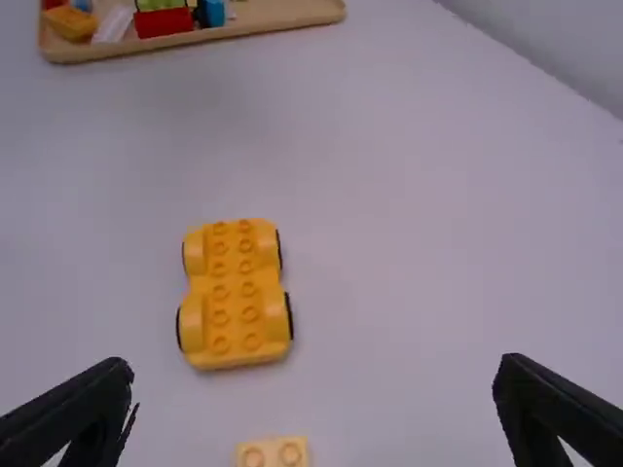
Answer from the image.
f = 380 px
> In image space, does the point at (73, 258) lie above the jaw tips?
yes
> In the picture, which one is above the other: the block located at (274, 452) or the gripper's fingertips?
the gripper's fingertips
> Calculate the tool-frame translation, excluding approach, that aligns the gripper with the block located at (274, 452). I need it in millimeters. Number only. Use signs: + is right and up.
[-18, -88]
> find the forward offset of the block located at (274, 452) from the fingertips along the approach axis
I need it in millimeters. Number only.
40
